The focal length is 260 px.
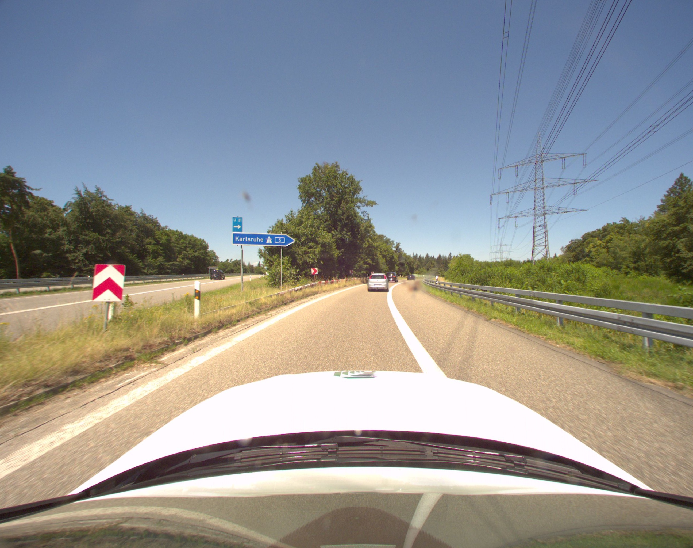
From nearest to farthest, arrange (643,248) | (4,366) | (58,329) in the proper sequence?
(4,366) < (58,329) < (643,248)

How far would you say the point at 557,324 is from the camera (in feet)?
20.6

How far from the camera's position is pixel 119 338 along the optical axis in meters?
4.36

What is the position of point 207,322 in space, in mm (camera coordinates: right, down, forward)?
(-3519, 1190, 6321)

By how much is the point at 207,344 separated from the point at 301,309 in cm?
483

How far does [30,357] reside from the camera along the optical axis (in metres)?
3.39

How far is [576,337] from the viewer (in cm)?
551

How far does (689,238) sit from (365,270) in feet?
167

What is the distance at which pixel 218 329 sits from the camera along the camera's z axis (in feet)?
21.4

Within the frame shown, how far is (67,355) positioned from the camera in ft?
11.6

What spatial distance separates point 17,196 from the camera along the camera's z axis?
4605 cm

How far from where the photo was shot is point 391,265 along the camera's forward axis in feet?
262

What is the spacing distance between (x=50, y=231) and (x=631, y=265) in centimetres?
11817

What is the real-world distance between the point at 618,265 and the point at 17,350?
97.1 metres

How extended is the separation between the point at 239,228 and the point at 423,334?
14.6m

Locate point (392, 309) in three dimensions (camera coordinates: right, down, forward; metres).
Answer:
(1.65, 1.45, 10.32)

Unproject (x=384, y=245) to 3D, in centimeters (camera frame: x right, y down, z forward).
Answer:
(998, -805, 7941)

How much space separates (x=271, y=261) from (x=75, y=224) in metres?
59.6

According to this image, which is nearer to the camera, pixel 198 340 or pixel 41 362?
pixel 41 362

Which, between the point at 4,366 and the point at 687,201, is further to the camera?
the point at 687,201

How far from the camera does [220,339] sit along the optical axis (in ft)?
18.2

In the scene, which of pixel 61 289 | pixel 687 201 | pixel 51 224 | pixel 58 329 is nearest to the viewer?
pixel 58 329

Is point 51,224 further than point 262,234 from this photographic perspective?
Yes
